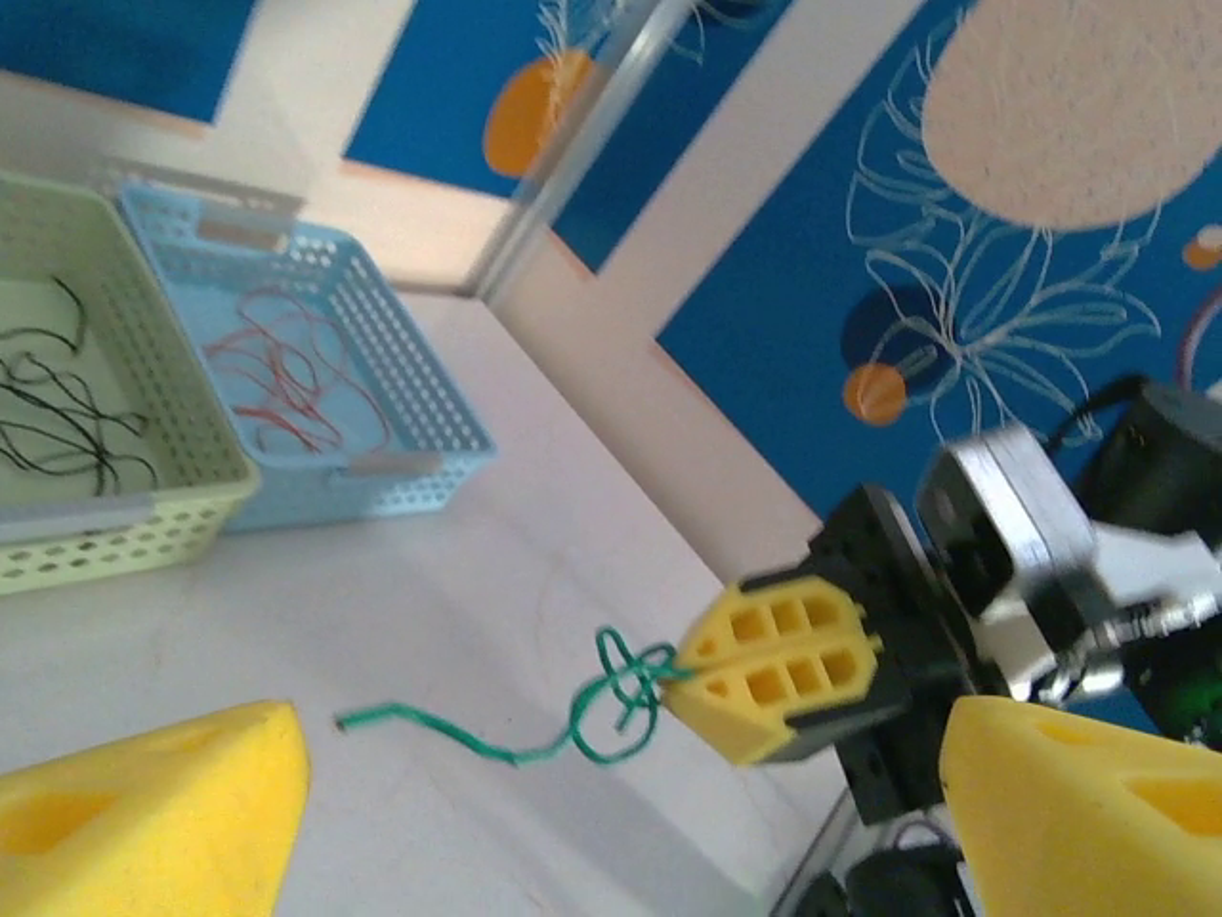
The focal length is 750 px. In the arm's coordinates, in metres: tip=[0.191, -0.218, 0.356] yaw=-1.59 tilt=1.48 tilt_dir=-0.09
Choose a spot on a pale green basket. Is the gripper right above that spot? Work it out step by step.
Pale green basket: pixel (65, 533)
Going straight down, the gripper lands: below the image
Gap right in the image ≈ -0.144 m
Gap up in the image ≈ 0.234 m
Image right, in the arm's axes = (cos(yaw), sin(yaw)) = (cos(-1.59), sin(-1.59)) = (-0.019, -1.000)
Image up, in the arm's axes = (-sin(yaw), cos(yaw)) = (1.000, -0.019)
Move = gap right · image right + gap up · image up = -0.144 · (-0.019, -1.000) + 0.234 · (1.000, -0.019) = (0.237, 0.140) m
Target = tip + move = (0.191, -0.218) + (0.237, 0.140) = (0.428, -0.078) m
Distance to move = √(0.237² + 0.140²) = 0.275 m
Lined up (within 0.02 m)? 0.275 ≥ 0.02, so no
